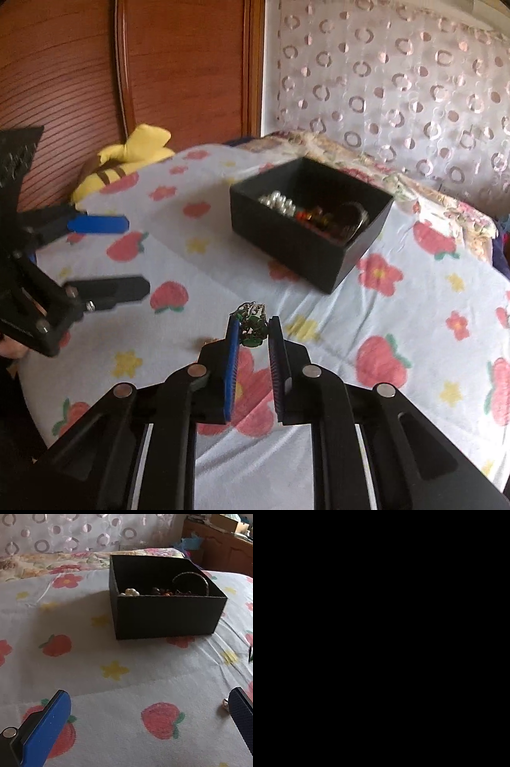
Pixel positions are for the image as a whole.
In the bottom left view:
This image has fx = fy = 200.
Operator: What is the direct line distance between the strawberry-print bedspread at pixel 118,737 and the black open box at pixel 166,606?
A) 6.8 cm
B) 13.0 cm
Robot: B
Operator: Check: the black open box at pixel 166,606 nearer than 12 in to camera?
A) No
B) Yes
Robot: B
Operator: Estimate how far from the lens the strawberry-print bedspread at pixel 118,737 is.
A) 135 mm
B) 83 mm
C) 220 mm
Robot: A
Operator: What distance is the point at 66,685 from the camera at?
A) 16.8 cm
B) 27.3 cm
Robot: A
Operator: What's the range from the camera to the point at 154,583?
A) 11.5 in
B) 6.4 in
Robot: A
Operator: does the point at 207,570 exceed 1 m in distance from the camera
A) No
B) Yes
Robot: B
